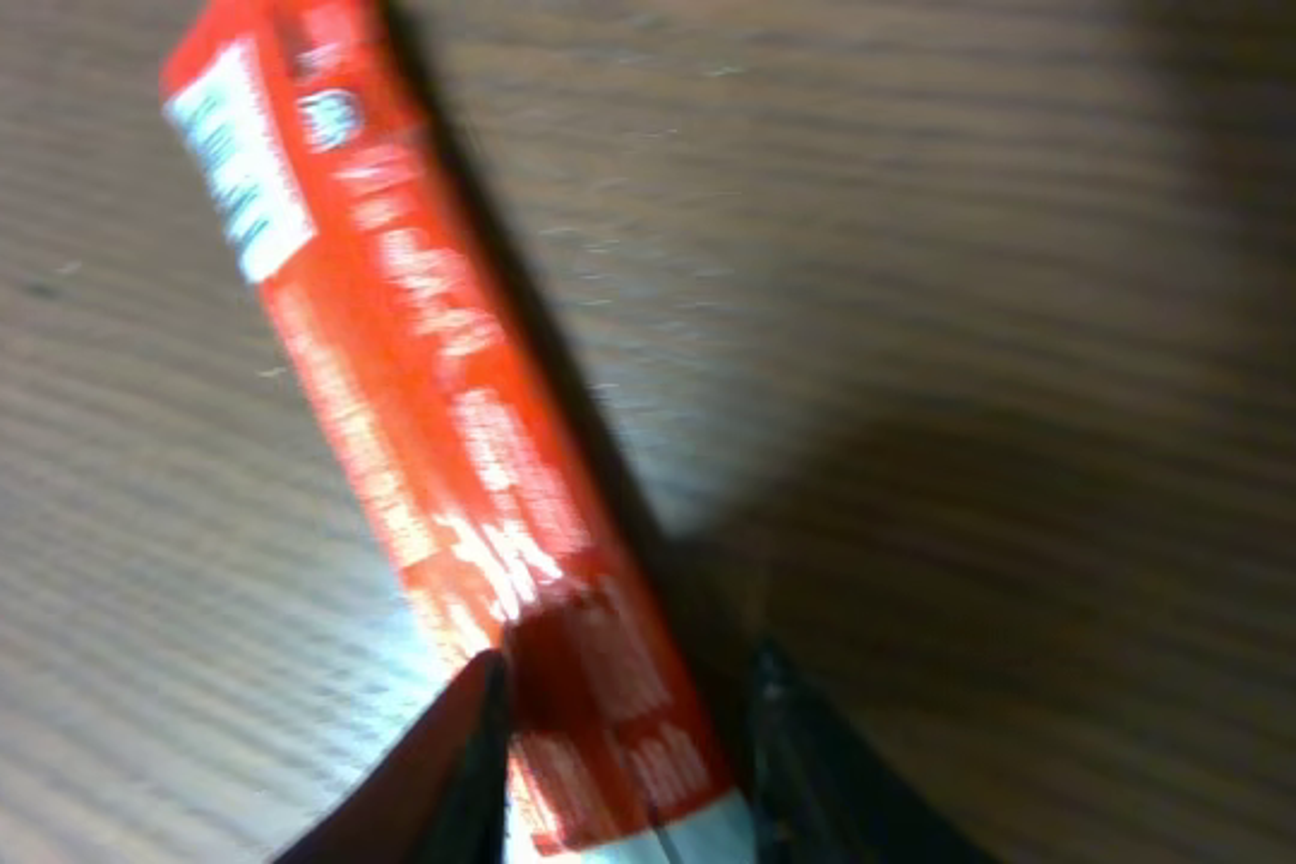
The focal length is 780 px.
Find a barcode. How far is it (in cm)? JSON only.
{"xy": [222, 118], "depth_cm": 9.6}
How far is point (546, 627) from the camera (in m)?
0.087
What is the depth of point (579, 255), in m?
0.098
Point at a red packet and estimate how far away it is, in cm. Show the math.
Pixel: (296, 118)
Endpoints: (355, 488), (551, 397)
Apparent span = sqrt((551 - 355)^2 + (488 - 397)^2) = 216 px
Real span: about 2.7 cm
Distance from the camera = focal length * real span / apparent span = 780 * 2.7 / 216 = 9.8 cm
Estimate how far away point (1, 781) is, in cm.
13.2
